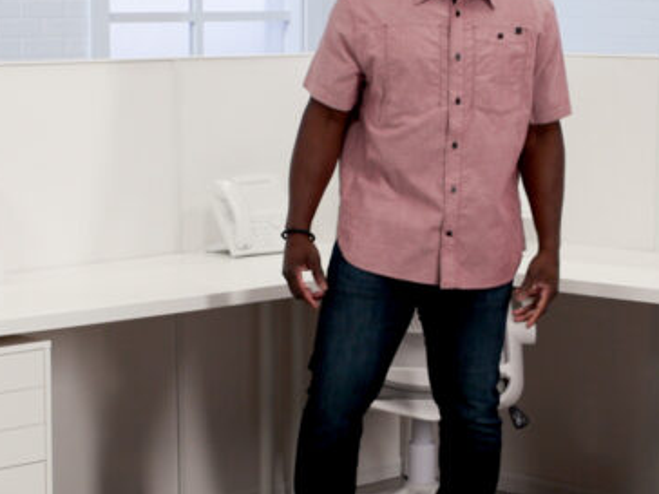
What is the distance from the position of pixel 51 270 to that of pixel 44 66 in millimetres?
436

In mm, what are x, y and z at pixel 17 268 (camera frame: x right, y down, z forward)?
(-659, 46, 4193)

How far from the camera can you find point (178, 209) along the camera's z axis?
14.7 feet

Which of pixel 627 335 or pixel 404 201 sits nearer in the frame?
pixel 404 201

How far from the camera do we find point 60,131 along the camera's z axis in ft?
13.9

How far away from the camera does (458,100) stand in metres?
3.60

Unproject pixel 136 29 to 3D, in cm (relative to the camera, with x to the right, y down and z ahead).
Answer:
(-66, -74, 674)

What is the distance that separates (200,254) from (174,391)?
325 millimetres

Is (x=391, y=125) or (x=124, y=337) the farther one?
(x=124, y=337)

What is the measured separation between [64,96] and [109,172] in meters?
0.21

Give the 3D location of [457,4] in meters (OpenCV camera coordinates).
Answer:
(0.23, -0.44, 3.60)

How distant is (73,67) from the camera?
427cm

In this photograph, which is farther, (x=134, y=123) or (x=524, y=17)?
(x=134, y=123)

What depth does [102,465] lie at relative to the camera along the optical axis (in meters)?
4.42

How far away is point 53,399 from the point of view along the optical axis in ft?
14.2

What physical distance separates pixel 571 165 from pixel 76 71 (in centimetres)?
121

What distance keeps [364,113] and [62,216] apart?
0.90m

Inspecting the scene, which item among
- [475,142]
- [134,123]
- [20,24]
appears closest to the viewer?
[475,142]

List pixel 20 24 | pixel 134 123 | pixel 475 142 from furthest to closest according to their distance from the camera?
pixel 20 24 > pixel 134 123 > pixel 475 142

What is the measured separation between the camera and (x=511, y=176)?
3.68 metres

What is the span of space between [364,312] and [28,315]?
62 centimetres

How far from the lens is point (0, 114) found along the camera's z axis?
414cm

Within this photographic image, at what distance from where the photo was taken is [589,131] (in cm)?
465
